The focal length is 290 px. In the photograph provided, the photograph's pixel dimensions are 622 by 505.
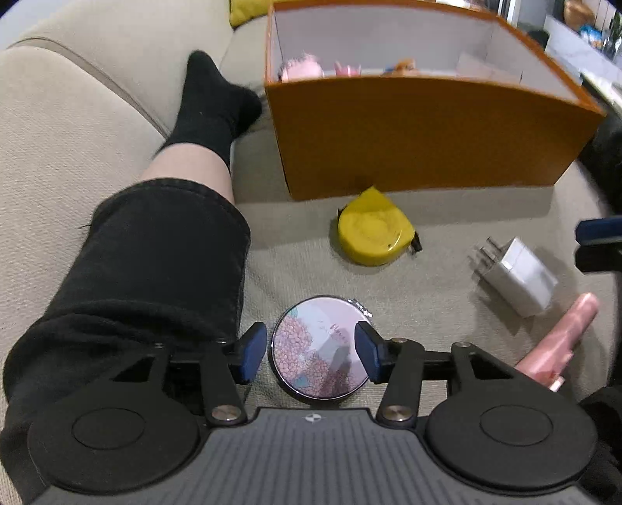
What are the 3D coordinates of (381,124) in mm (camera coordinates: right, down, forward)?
(45, -88, 170)

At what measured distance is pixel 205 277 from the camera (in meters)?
0.156

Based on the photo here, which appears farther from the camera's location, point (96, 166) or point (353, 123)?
point (96, 166)

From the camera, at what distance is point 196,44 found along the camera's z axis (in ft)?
1.214

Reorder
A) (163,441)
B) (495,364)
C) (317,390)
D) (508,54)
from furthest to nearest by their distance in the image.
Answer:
(508,54), (317,390), (495,364), (163,441)

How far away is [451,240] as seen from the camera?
218 millimetres

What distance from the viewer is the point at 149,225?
0.152 m

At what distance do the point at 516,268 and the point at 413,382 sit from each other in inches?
6.14

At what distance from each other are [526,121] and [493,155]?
0.045 meters

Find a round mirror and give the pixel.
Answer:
[317,348]

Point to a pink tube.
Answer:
(560, 338)

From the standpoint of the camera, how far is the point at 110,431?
44 millimetres

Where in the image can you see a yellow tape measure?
(371,235)

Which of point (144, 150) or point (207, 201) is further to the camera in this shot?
point (144, 150)

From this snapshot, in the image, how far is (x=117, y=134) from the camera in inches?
8.71

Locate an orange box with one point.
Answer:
[420, 132]

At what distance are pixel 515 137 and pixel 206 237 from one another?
23.8 cm

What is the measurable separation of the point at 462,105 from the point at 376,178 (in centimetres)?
9.3

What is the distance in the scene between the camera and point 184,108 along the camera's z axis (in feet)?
0.978

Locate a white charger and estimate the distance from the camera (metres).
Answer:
(519, 276), 0.169 metres

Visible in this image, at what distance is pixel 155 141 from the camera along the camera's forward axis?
0.913ft

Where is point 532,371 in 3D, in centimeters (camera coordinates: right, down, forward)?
(15.6, 7.8, 15.0)

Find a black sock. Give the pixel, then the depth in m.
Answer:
[214, 105], 0.294 m
